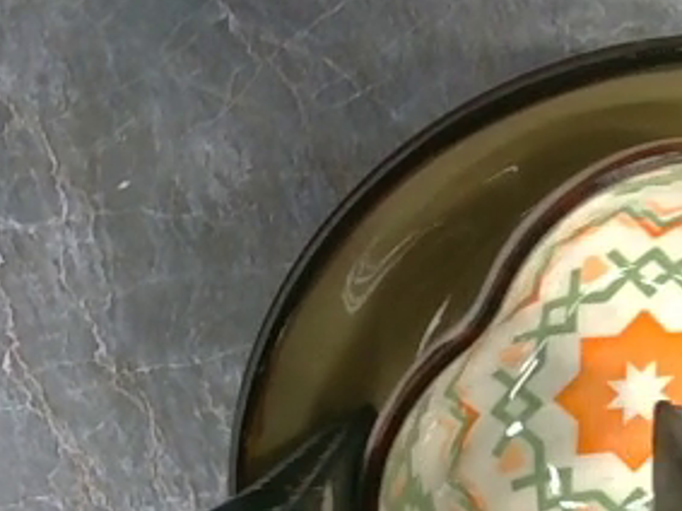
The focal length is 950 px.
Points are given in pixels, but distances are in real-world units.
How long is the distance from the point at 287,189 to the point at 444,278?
5.9 centimetres

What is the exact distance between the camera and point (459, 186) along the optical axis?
0.120 m

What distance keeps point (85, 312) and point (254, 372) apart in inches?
3.26

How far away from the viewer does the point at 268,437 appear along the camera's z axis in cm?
12.9

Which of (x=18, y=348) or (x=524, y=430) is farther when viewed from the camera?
(x=18, y=348)

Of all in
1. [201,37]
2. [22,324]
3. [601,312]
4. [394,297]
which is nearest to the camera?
[394,297]

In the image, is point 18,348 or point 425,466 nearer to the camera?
point 425,466

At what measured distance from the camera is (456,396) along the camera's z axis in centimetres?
15.0

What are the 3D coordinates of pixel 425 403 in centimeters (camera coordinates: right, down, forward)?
(1.3, 2.3, 14.7)

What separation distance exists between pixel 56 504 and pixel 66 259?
5.6 centimetres

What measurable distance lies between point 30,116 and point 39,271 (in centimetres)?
3.0

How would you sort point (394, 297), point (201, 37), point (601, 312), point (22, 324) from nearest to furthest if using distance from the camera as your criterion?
point (394, 297), point (601, 312), point (201, 37), point (22, 324)

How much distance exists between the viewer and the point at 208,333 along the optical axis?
19.6 centimetres

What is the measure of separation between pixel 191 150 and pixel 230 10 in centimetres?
2.7

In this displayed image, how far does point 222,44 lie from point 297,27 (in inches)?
0.55

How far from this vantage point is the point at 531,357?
0.509ft

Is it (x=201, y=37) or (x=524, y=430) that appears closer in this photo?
(x=524, y=430)

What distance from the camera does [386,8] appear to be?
171 mm

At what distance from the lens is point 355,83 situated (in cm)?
17.6

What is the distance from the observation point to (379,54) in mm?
174

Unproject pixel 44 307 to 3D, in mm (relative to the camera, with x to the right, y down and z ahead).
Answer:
(-58, 11, 201)

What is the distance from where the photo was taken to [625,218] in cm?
14.0

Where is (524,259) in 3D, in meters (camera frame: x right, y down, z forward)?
(0.027, 0.001, 0.137)
